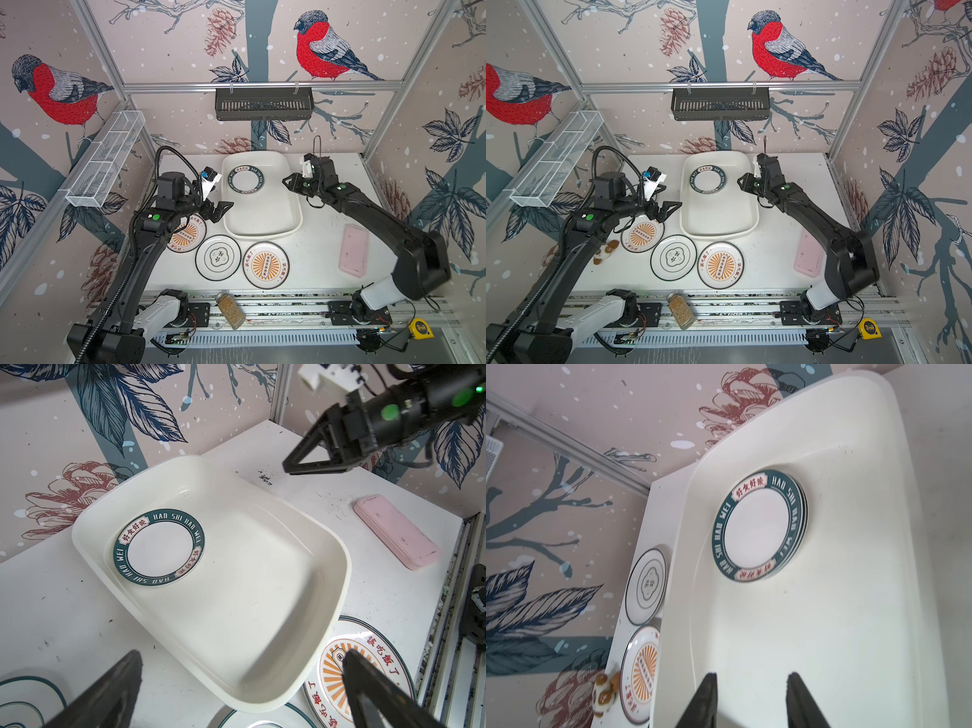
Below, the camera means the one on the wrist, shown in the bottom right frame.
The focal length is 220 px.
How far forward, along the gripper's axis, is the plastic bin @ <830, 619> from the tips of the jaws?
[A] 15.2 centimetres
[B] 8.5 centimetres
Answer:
A
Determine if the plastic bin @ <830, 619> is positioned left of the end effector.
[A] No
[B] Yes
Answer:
A
